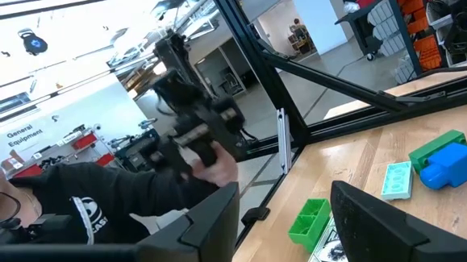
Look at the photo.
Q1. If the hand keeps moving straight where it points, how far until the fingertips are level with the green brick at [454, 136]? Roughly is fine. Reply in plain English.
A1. 21 cm forward.

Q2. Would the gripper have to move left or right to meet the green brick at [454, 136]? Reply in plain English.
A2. Should be right.

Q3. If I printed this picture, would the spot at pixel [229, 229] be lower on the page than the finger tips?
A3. Yes.

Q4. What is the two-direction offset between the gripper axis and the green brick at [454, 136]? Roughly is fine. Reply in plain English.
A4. It's 23 cm right and 4 cm down in the gripper's frame.

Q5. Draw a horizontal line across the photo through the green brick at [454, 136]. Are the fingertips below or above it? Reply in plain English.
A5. The fingertips appear below the green brick at [454, 136] in the photo.

